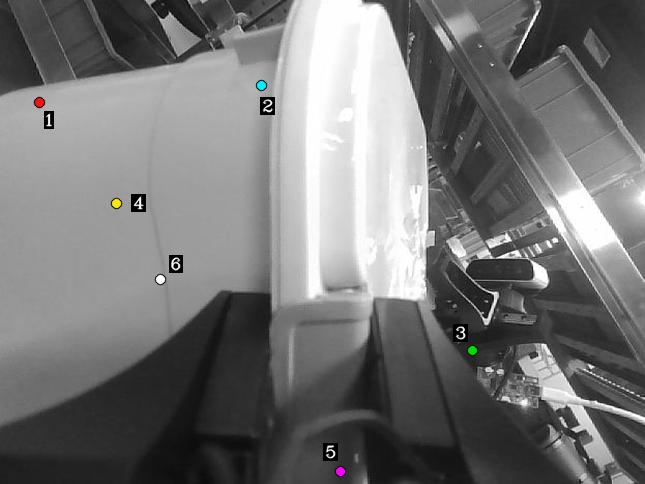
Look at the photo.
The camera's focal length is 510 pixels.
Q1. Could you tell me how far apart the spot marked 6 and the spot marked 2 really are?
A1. ~4.9 centimeters

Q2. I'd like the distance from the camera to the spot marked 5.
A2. ~9.9 centimeters

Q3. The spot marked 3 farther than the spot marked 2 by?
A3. ~32.3 centimeters

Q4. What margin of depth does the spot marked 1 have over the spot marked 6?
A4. ~2.1 centimeters

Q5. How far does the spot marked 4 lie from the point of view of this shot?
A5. ~11.7 centimeters

